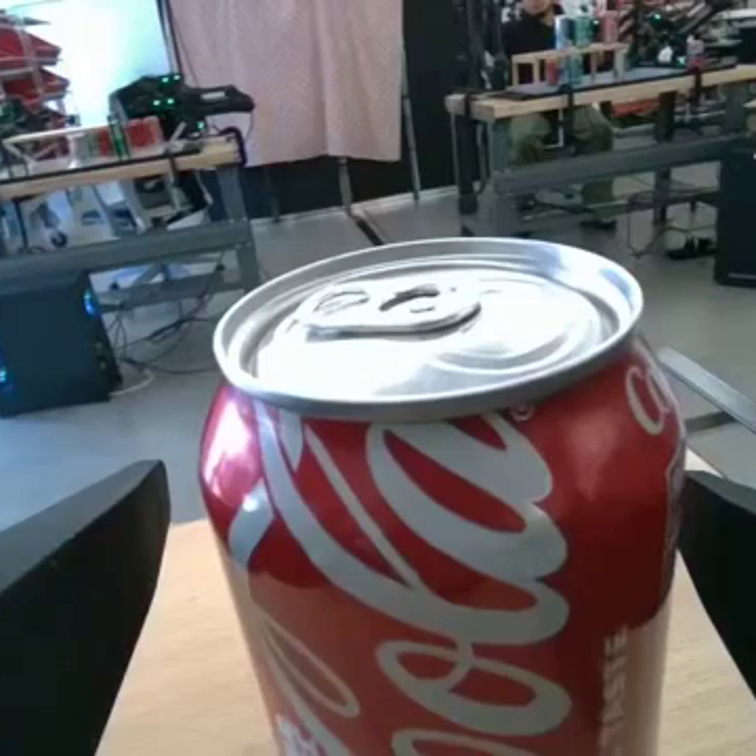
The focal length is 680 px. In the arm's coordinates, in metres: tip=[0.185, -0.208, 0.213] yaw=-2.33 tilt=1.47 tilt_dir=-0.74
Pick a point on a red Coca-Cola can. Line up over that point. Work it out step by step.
Red Coca-Cola can: pixel (444, 526)
Spot straight below the gripper: (438, 492)
Offset right in the picture ≈ 0.000 m
Offset up in the picture ≈ -0.035 m
Picture right, in the arm's axes = (cos(yaw), sin(yaw)) = (cos(-2.33), sin(-2.33)) = (-0.688, -0.725)
Picture up, in the arm's axes = (-sin(yaw), cos(yaw)) = (0.725, -0.688)
Move = offset right × picture right + offset up × picture up = 0.000 × (-0.688, -0.725) + (-0.035) × (0.725, -0.688) = (-0.025, 0.024) m
Goal = tip + move = (0.185, -0.208) + (-0.025, 0.024) = (0.160, -0.184) m
Distance to move = √((-0.025)² + 0.024²) = 0.035 m
Lined up before moving (within 0.02 m)? 0.035 ≥ 0.02, so no
